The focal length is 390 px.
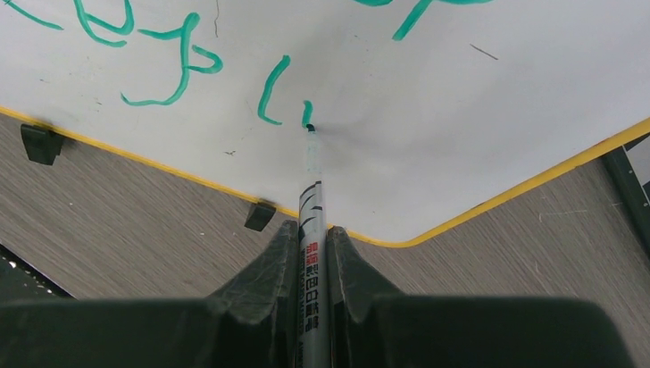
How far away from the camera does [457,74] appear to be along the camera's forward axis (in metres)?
0.136

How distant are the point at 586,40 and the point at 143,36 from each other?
15.4 cm

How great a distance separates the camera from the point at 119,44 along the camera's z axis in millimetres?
158

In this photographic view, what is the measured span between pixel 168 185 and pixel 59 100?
91 millimetres

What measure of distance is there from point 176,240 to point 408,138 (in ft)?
0.653

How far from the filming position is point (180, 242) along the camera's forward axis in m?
0.290

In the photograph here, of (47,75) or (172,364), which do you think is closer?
(172,364)

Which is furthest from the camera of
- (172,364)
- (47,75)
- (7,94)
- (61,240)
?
(61,240)

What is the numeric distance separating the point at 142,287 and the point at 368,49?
0.844 feet

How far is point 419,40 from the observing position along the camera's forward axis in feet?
0.417

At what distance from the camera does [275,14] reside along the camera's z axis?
13.0 centimetres

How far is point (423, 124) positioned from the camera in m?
0.162

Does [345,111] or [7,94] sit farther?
[7,94]

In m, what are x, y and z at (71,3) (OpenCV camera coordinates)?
(-0.096, -0.068, 0.144)

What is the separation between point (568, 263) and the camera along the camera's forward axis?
35.0 centimetres

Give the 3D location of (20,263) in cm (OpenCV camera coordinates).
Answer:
(-22.3, 5.8, 27.7)

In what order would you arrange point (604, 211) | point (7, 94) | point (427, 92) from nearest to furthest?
point (427, 92), point (7, 94), point (604, 211)

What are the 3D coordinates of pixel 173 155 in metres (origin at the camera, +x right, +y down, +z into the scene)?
(-0.091, -0.017, 0.232)

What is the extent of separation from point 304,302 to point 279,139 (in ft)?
0.342

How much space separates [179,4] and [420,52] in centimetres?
8.5

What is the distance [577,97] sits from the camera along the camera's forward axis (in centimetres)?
13.3

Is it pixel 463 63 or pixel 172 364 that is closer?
pixel 172 364

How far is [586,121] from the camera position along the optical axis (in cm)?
14.1
